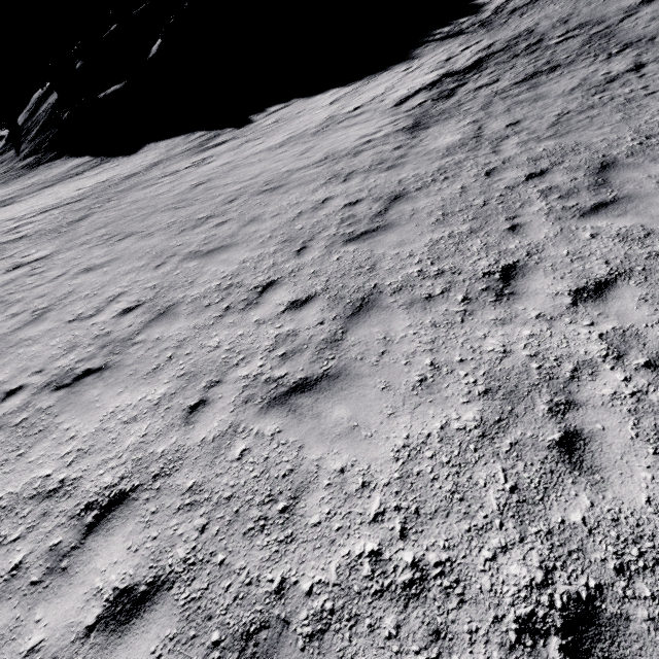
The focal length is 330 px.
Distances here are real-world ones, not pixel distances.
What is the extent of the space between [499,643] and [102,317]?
324 inches

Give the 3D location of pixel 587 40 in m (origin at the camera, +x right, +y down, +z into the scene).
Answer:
(10.54, -11.81, 13.47)

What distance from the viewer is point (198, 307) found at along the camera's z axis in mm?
6465

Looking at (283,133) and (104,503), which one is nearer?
(104,503)

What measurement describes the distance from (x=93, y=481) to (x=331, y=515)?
2.90m

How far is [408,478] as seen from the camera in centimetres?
299

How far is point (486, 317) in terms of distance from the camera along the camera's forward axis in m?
4.36

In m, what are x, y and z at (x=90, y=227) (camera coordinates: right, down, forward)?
(-10.31, -4.41, 14.20)

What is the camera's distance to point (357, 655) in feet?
7.13

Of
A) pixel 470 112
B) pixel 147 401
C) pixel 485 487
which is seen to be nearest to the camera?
pixel 485 487

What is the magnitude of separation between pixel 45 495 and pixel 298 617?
3.40m

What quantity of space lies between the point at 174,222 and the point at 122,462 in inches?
374

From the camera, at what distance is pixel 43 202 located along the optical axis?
2333 cm

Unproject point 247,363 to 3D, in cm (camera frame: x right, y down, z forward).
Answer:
(-119, 50, 479)

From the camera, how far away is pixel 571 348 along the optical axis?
3654 millimetres

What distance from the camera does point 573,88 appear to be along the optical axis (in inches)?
420

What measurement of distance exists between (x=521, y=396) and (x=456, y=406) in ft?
2.10

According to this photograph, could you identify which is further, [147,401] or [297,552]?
[147,401]

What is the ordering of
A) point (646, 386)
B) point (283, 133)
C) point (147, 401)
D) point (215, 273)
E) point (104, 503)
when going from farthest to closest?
point (283, 133) > point (215, 273) > point (147, 401) > point (104, 503) > point (646, 386)

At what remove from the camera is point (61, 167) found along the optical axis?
121 ft

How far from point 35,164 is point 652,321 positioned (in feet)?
198

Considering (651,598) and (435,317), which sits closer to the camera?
(651,598)

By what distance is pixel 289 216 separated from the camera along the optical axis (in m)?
8.98
